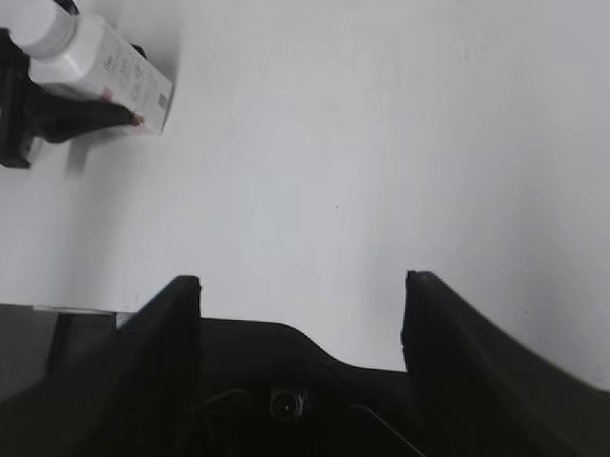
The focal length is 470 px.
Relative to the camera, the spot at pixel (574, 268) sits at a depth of 284 millimeters.
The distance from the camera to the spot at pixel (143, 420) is 83 millimeters.
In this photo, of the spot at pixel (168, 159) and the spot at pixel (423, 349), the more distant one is the spot at pixel (168, 159).
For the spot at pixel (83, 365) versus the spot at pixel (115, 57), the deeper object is the spot at pixel (115, 57).
